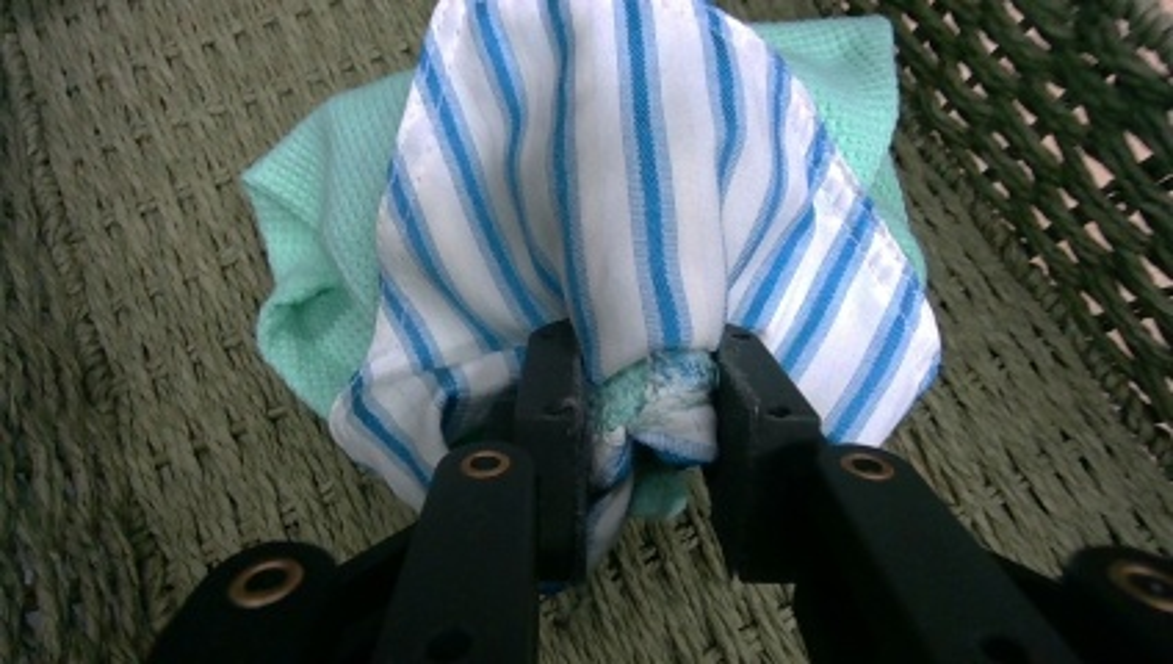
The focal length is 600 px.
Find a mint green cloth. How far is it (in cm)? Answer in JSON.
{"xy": [316, 183], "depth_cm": 13.8}
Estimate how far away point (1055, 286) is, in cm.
17.4
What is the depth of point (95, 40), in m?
0.193
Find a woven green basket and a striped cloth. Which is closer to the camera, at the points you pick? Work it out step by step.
Woven green basket: pixel (172, 463), depth ≈ 15.8 cm
Striped cloth: pixel (632, 211), depth ≈ 8.7 cm
Compare the depths: 8.7 < 15.8
Closer: striped cloth
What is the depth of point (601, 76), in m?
0.087
